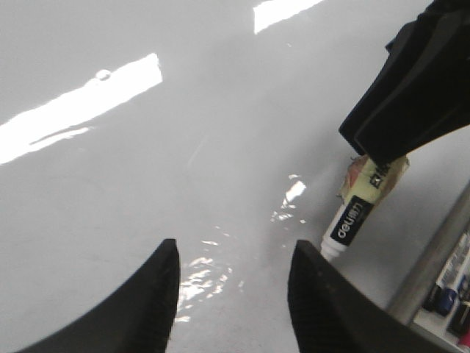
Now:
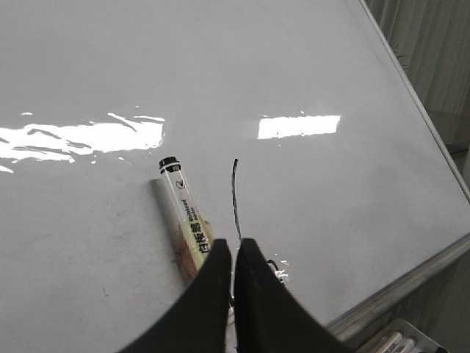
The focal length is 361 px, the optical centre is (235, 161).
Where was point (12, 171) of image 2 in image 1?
out of view
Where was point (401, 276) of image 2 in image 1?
[457, 198]
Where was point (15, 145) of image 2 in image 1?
out of view
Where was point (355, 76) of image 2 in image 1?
out of view
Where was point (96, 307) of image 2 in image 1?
out of view
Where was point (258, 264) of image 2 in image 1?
on the gripper
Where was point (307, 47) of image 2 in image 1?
out of view
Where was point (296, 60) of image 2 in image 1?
out of view
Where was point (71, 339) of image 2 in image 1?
out of view
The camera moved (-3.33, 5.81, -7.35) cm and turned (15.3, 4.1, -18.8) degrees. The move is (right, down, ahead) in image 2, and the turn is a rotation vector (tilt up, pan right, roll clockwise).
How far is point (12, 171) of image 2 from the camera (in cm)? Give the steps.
Same point in image 1: out of view, so can't triangulate
Depth ≈ 21.0 cm
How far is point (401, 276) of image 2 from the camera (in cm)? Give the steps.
Same point in image 1: (457, 198)
Lens distortion: small
Corrected for the turn = (457, 198) rotated by (-15.3, -4.1, 18.8) degrees = (401, 367)
Shift in y = 367 - 276 = 91 px
Pixels from centre = 367 - 161 = 206 px
Depth = (focal length × move down - pixels from centre × move ahead) / shift = (361 × 5.81 - 206 × (-7.35)) / 91 = (2097.41 - (-1514.1)) / 91 = 3611.51 / 91 = 39.7 cm
